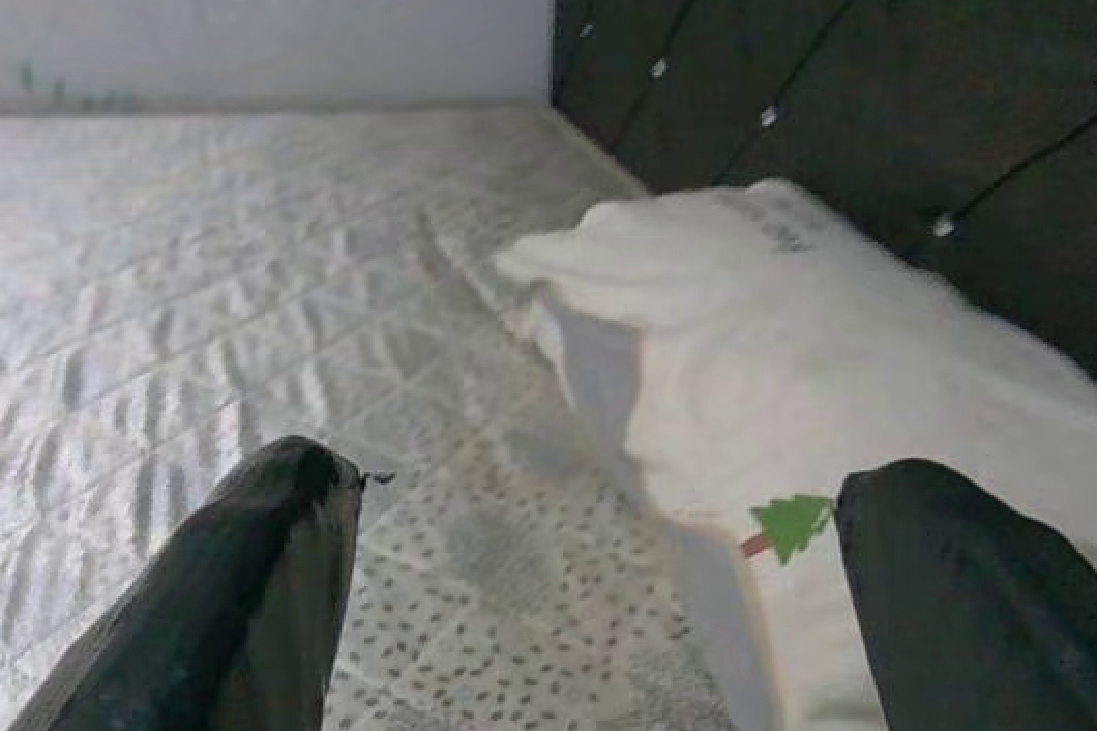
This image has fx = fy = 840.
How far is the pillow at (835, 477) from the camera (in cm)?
56.9
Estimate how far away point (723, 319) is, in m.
0.592
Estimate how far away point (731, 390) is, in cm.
55.0
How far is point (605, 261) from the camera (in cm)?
71.7
